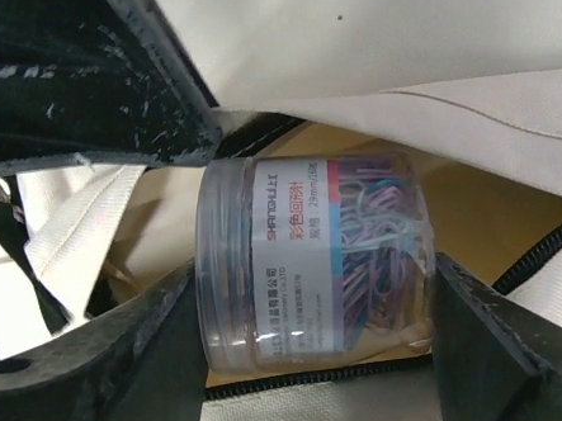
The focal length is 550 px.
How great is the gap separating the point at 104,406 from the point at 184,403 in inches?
1.57

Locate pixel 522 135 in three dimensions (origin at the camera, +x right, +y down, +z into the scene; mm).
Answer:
(63, -20, 139)

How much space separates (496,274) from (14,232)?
0.595 ft

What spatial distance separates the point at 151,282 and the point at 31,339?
0.213 feet

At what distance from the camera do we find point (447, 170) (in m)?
0.169

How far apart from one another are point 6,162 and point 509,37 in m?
0.143

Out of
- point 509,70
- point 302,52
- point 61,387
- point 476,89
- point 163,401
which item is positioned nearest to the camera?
point 61,387

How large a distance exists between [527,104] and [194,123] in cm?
8.8

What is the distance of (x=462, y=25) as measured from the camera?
169mm

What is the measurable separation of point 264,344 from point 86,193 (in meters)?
0.088

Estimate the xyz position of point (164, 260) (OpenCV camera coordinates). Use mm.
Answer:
(-45, 19, 219)

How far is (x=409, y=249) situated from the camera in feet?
0.395

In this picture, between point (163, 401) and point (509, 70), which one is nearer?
point (163, 401)

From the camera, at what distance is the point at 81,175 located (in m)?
0.215

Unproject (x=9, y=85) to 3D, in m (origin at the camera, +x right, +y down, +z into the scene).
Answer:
(-0.051, -0.024, 0.107)

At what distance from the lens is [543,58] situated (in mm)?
162

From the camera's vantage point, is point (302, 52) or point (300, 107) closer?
point (300, 107)

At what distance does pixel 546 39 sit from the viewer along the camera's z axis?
0.160 meters

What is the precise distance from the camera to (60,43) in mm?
103

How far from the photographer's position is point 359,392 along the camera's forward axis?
139mm

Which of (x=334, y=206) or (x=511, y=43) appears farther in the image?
(x=511, y=43)

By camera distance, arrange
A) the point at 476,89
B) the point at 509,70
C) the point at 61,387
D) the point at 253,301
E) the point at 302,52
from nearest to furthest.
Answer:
1. the point at 61,387
2. the point at 253,301
3. the point at 476,89
4. the point at 509,70
5. the point at 302,52

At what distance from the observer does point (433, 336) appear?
12.9 cm
